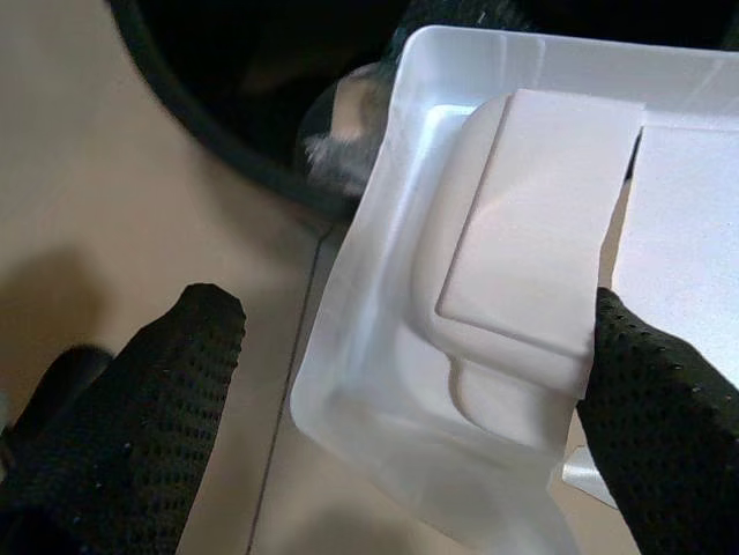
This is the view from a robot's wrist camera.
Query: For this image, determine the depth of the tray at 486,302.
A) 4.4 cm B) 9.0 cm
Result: B
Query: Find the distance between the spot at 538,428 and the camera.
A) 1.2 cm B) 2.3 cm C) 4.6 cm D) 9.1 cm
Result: D
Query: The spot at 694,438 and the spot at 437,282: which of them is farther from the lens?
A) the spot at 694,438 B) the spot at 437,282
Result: B
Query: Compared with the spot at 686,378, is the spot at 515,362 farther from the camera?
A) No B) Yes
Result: B
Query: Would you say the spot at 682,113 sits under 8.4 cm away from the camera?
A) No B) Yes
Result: A
